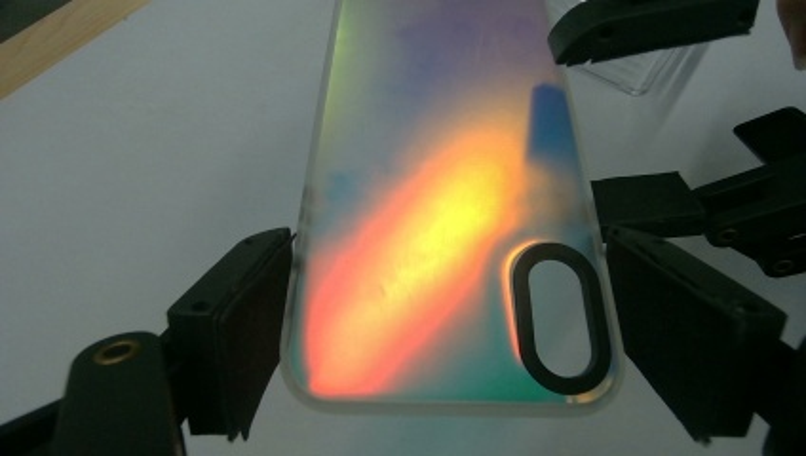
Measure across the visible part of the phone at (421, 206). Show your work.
Actual span: about 6.4 cm
Edges: (303, 206), (592, 206)
Apparent span = 592 - 303 = 289 px
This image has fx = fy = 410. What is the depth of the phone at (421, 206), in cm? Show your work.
Depth = focal length * actual span / apparent span = 410 * 6.4 / 289 = 9.1 cm
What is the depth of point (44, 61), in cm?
33.8
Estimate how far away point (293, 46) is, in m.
0.308
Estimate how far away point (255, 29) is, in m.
0.318
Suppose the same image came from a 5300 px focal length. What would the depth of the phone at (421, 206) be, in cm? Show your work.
Depth = focal length * actual span / apparent span = 5300 * 6.4 / 289 = 117.4 cm
